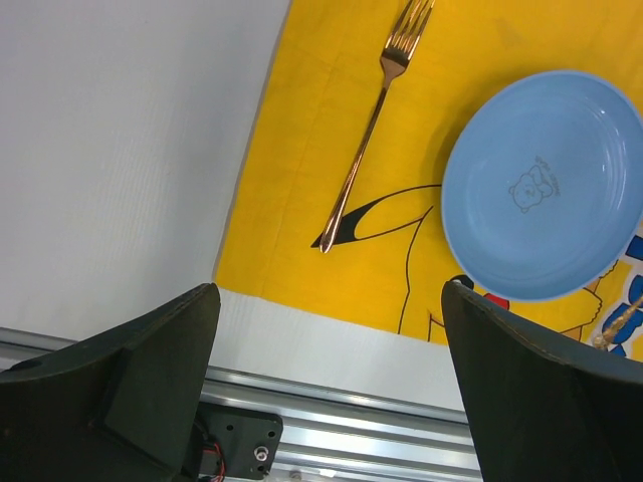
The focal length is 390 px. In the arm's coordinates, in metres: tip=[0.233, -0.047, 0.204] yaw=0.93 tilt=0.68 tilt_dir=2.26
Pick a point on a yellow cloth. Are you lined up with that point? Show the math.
Yellow cloth: pixel (378, 281)
Where the gripper would land if lowered straight down: (289, 217)
Offset right in the picture ≈ 0.079 m
Offset up in the picture ≈ -0.063 m
Picture right, in the arm's axes = (cos(yaw), sin(yaw)) = (cos(0.93), sin(0.93)) = (0.598, 0.802)
Picture up, in the arm's axes = (-sin(yaw), cos(yaw)) = (-0.802, 0.598)
Move = offset right * picture right + offset up * picture up = 0.079 * (0.598, 0.802) + (-0.063) * (-0.802, 0.598) = (0.098, 0.026) m
New position = tip + move = (0.233, -0.047) + (0.098, 0.026) = (0.331, -0.021) m
Distance to move = sqrt(0.098^2 + 0.026^2) = 0.101 m
Lined up (within 0.02 m)? 0.101 >= 0.02, so no
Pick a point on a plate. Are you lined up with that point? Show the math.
Plate: pixel (544, 181)
Where the gripper would land if lowered straight down: (289, 217)
Offset right in the picture ≈ 0.232 m
Offset up in the picture ≈ 0.026 m
Picture right, in the arm's axes = (cos(yaw), sin(yaw)) = (cos(0.93), sin(0.93)) = (0.598, 0.802)
Picture up, in the arm's axes = (-sin(yaw), cos(yaw)) = (-0.802, 0.598)
Move = offset right * picture right + offset up * picture up = 0.232 * (0.598, 0.802) + 0.026 * (-0.802, 0.598) = (0.118, 0.202) m
New position = tip + move = (0.233, -0.047) + (0.118, 0.202) = (0.351, 0.155) m
Distance to move = sqrt(0.118^2 + 0.202^2) = 0.234 m
Lined up (within 0.02 m)? 0.234 >= 0.02, so no
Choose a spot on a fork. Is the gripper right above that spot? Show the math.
Fork: pixel (403, 40)
Where the gripper would land if lowered straight down: (289, 217)
Offset right in the picture ≈ 0.093 m
Offset up in the picture ≈ 0.139 m
Picture right, in the arm's axes = (cos(yaw), sin(yaw)) = (cos(0.93), sin(0.93)) = (0.598, 0.802)
Picture up, in the arm's axes = (-sin(yaw), cos(yaw)) = (-0.802, 0.598)
Move = offset right * picture right + offset up * picture up = 0.093 * (0.598, 0.802) + 0.139 * (-0.802, 0.598) = (-0.056, 0.158) m
New position = tip + move = (0.233, -0.047) + (-0.056, 0.158) = (0.177, 0.111) m
Distance to move = sqrt((-0.056)^2 + 0.158^2) = 0.168 m
Lined up (within 0.02 m)? 0.168 >= 0.02, so no
